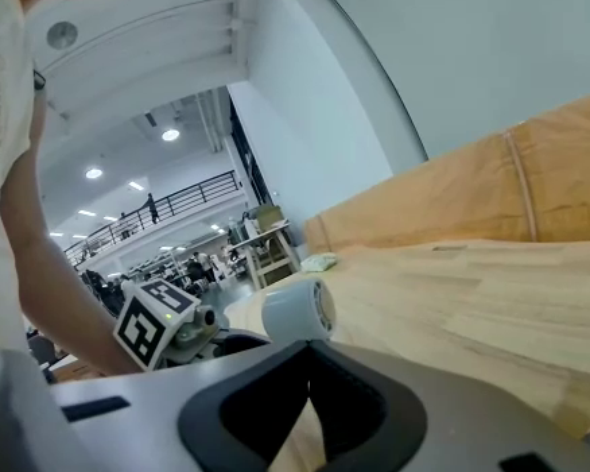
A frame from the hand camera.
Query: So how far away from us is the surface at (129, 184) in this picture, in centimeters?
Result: 491.6 centimeters
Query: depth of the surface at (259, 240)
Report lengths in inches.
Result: 77.2 inches
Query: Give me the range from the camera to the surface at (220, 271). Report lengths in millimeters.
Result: 5127 millimeters
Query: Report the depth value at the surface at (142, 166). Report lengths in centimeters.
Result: 497.1 centimeters
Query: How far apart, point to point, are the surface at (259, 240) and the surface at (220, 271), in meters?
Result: 3.653 meters
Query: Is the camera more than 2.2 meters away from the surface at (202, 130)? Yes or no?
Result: yes
